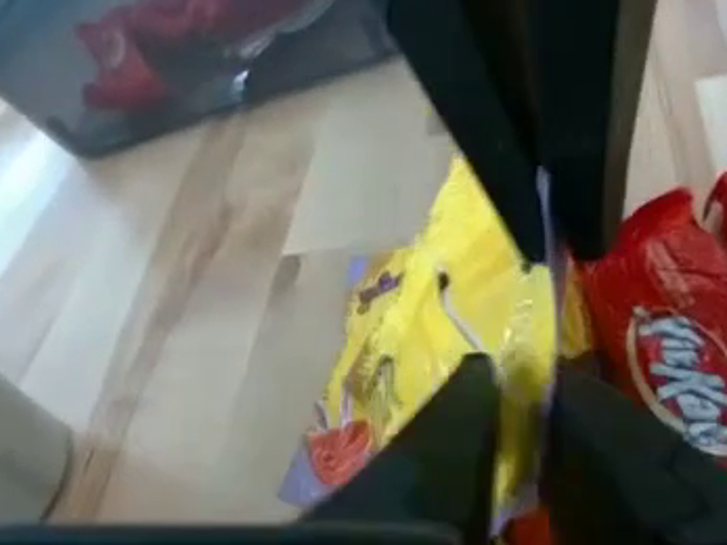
Question: dist the spot at pixel 491,17 to the spot at pixel 491,59? (in cm)
Answer: 0.5

Question: dist the spot at pixel 195,166 to the spot at pixel 526,216? (in cm)
Answer: 21.3

Question: dist the spot at pixel 459,294 to the spot at pixel 489,179? (in cm)
Answer: 4.0

Question: Where along the depth axis is the spot at pixel 459,294, counting from the camera? (in cm)
Answer: 12.4

Question: what depth is the spot at pixel 195,166 at
(in cm)
Answer: 27.9

Question: Camera distance of the spot at pixel 526,216? (in cm)
Answer: 8.7

